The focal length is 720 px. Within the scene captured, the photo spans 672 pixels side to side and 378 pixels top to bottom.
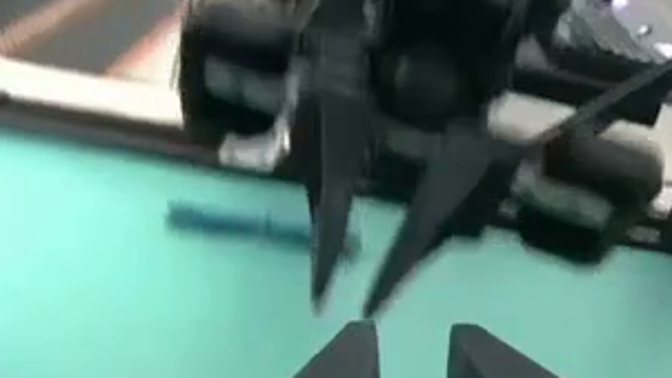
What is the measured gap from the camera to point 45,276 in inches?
21.48

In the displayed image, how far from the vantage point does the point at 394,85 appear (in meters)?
0.288

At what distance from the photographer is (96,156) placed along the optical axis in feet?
2.357

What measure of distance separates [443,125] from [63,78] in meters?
0.635

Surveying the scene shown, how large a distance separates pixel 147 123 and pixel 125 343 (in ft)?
1.034

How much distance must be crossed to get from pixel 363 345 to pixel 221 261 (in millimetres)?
516

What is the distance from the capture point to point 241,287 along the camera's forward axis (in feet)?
1.882

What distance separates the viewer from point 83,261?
569 millimetres

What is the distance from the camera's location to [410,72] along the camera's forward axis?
286 millimetres

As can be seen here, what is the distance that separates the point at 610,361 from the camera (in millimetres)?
553

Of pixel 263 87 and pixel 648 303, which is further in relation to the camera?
pixel 648 303

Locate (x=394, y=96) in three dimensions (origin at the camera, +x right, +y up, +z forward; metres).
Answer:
(0.024, 0.036, 0.289)

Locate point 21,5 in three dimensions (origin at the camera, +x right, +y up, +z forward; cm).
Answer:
(-159.5, 92.7, 372.6)

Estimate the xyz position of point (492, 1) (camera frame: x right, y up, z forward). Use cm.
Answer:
(5.8, 6.9, 26.7)

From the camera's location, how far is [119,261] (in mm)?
576

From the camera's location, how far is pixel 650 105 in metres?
0.659

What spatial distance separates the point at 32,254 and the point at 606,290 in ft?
1.621

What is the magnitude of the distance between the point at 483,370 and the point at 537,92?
37.60 inches

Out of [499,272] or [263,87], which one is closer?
[263,87]

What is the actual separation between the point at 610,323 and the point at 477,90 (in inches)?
15.43
